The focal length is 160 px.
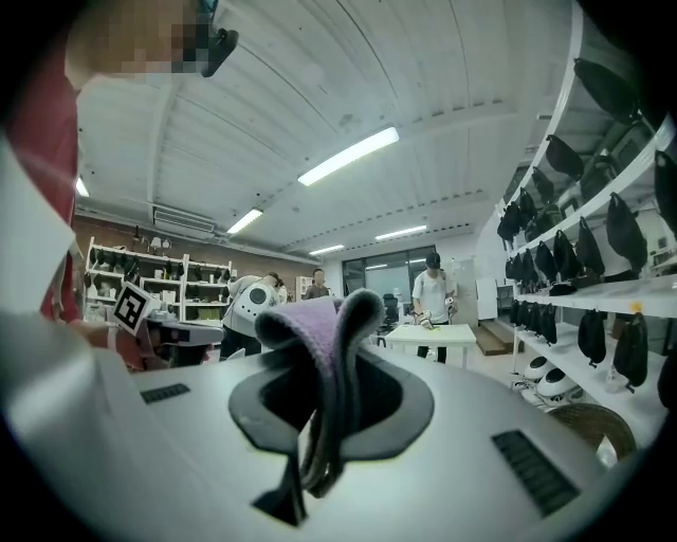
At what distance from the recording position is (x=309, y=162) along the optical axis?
6.246 feet

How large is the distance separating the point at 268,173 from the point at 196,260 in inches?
117.22

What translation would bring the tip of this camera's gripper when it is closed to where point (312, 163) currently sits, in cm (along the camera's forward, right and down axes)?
(181.7, -32.8, -142.2)

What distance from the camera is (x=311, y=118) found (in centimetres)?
127.0

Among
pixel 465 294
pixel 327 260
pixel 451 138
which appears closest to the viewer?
pixel 451 138

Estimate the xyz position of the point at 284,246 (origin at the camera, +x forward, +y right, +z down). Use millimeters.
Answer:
(5260, -1825, -647)

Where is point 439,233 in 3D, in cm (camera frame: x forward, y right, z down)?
(426.9, 306.9, -95.1)

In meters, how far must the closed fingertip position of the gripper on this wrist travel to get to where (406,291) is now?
5.354

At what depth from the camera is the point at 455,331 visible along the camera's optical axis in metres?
1.283

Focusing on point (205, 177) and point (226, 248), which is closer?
point (205, 177)

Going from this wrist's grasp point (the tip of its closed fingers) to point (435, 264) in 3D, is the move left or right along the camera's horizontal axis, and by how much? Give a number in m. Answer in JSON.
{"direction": "right", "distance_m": 1.150}

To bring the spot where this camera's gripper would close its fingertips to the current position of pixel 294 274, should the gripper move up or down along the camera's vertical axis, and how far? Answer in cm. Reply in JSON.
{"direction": "down", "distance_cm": 30.2}

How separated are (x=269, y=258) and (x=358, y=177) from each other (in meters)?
3.903

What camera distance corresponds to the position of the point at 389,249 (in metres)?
5.215

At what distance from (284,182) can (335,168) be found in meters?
1.086

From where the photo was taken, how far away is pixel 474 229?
365.4 cm

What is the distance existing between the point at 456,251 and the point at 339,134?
4.290 metres

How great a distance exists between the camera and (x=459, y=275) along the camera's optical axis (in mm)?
3568

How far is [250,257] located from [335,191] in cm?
335.5

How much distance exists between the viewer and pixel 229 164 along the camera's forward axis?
67.03 inches

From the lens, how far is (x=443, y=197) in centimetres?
266.5

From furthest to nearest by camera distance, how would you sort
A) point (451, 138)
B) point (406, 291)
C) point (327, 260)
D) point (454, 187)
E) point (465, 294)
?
point (327, 260) → point (406, 291) → point (465, 294) → point (454, 187) → point (451, 138)

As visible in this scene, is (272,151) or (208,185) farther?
(208,185)

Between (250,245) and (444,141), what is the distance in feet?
16.094

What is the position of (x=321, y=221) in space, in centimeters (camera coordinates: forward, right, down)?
(369.6, -39.1, -102.9)

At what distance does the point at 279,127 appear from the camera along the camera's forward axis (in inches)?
52.47

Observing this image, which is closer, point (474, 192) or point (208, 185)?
point (208, 185)
